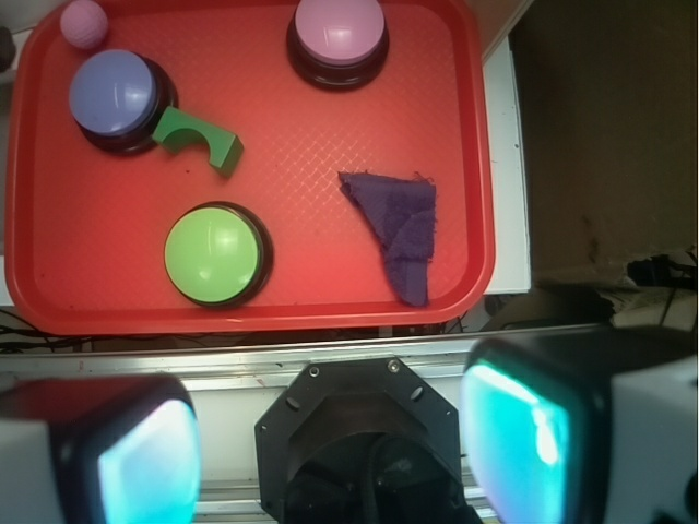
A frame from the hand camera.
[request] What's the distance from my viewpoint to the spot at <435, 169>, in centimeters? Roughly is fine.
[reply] 30 centimeters
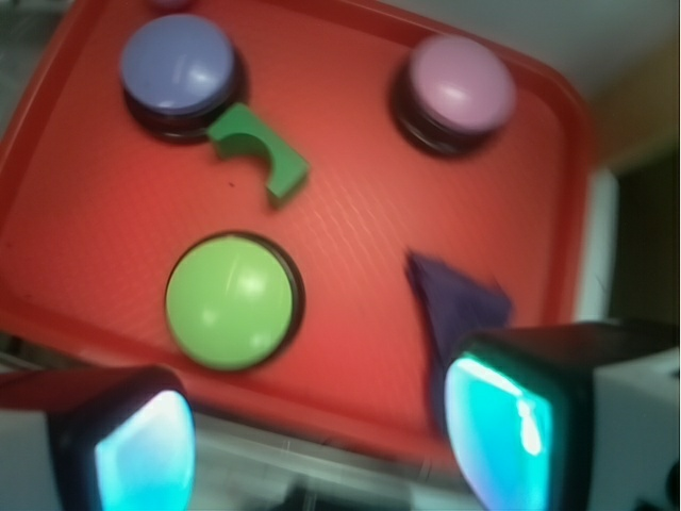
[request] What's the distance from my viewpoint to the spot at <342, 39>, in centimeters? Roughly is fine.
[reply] 26 centimeters
